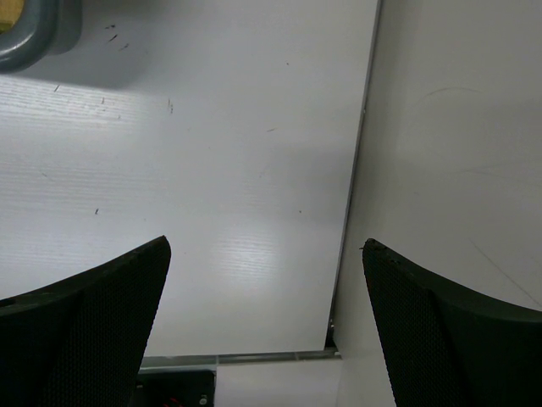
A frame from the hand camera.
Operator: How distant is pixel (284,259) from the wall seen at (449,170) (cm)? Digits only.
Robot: 24.1
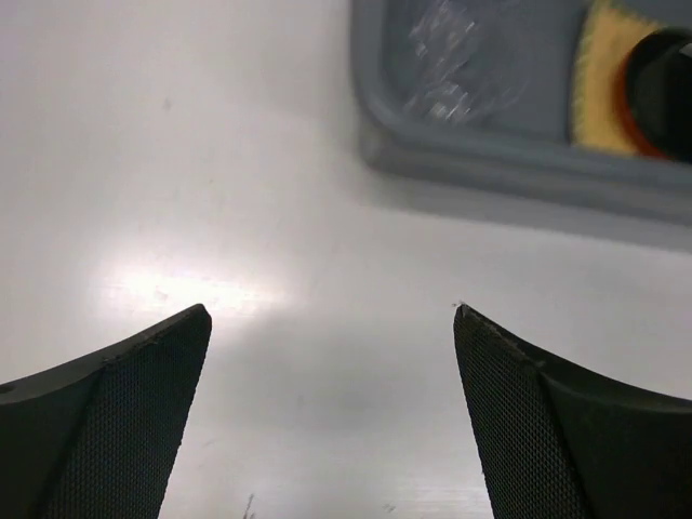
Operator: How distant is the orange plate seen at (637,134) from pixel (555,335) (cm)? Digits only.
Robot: 22.2
